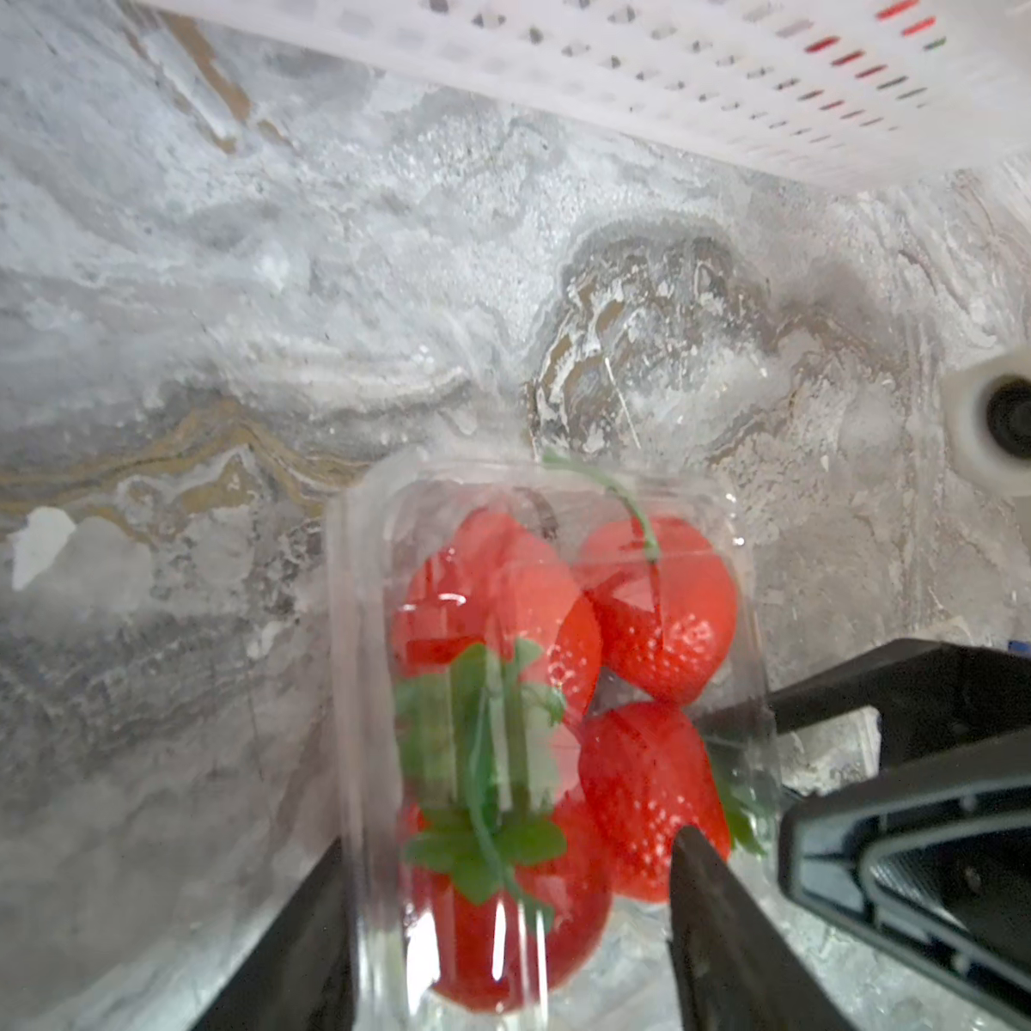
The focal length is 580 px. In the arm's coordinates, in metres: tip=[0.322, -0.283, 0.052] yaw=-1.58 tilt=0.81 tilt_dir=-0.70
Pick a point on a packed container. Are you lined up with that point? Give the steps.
Packed container: at (355, 643)
Spot straight below the gripper: (519, 854)
Gap right in the picture ≈ -0.017 m
Gap up in the picture ≈ 0.031 m
Picture right, in the arm's axes = (cos(yaw), sin(yaw)) = (cos(-1.58), sin(-1.58)) = (-0.009, -1.000)
Picture up, in the arm's axes = (-sin(yaw), cos(yaw)) = (1.000, -0.009)
Move = gap right · picture right + gap up · picture up = -0.017 · (-0.009, -1.000) + 0.031 · (1.000, -0.009) = (0.031, 0.017) m
New position = tip + move = (0.322, -0.283) + (0.031, 0.017) = (0.353, -0.266) m
Distance to move = √(0.031² + 0.017²) = 0.035 m
Lined up (within 0.02 m)? 0.035 ≥ 0.02, so no
